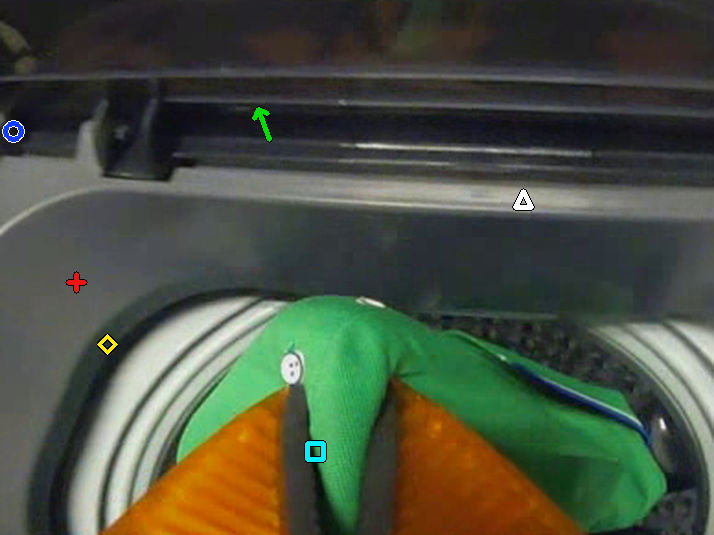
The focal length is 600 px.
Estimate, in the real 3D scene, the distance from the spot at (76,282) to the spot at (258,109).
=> 0.101 metres
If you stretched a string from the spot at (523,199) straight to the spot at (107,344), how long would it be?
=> 0.174 metres
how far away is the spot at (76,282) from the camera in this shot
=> 0.209 metres
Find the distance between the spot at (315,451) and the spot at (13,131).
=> 0.181 metres
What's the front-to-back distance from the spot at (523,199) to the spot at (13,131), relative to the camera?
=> 0.036 metres
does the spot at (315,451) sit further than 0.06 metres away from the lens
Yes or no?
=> yes
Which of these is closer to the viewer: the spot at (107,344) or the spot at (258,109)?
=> the spot at (258,109)
